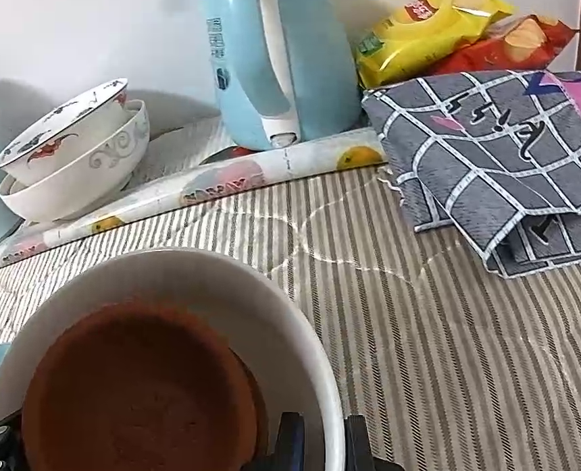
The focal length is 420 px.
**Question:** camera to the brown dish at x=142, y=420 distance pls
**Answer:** 11.5 cm.

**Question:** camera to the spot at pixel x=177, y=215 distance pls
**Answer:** 38.0 cm.

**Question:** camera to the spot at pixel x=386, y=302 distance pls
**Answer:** 25.9 cm.

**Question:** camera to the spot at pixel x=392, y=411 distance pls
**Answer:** 20.6 cm.

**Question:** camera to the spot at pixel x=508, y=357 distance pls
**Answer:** 21.0 cm.

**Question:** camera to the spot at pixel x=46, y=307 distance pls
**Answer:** 12.5 cm.

